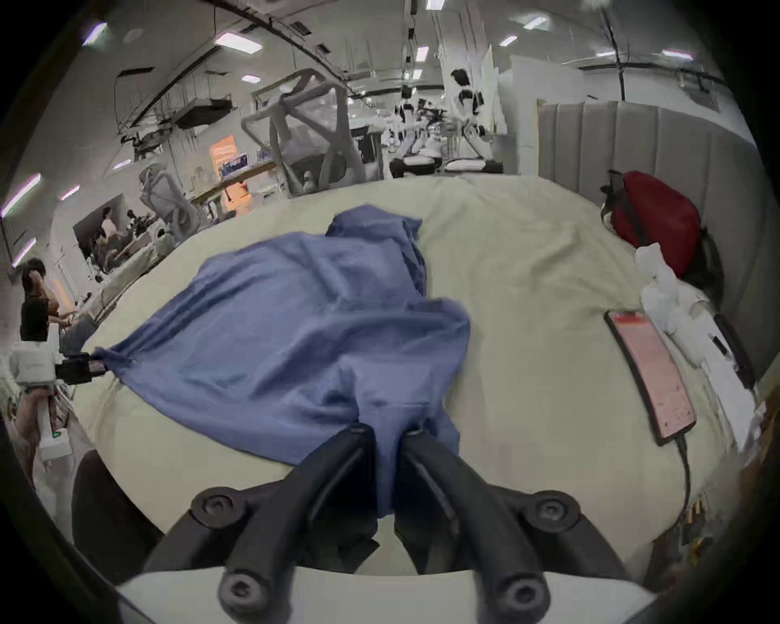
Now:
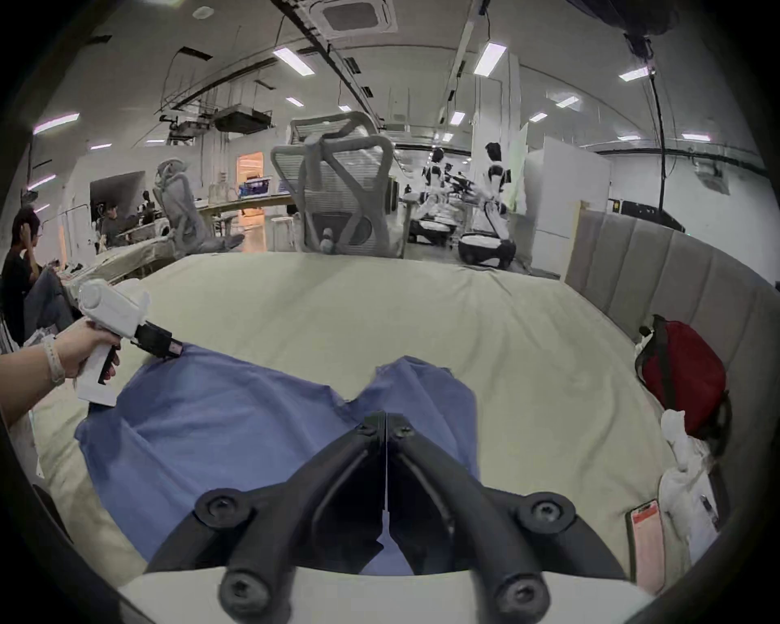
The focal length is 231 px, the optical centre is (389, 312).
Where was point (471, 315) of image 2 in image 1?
[434, 199]
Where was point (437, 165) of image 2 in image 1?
[408, 102]
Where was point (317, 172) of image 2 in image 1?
[284, 125]
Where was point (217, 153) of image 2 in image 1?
[188, 151]
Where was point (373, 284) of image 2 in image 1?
[350, 199]
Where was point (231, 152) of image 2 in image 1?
[201, 146]
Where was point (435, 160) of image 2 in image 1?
[405, 97]
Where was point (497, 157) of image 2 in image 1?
[465, 82]
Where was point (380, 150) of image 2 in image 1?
[334, 90]
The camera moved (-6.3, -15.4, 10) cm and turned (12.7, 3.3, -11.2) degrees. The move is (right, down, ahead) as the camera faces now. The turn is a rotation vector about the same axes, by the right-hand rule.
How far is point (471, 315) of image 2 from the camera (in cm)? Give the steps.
Match in image 1: (434, 199)
Lens distortion: too large to triangulate
Depth by eye ~ 52.1 cm
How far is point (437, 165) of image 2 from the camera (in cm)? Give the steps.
Match in image 1: (408, 102)
Lens distortion: too large to triangulate
Depth by eye ~ 299.8 cm
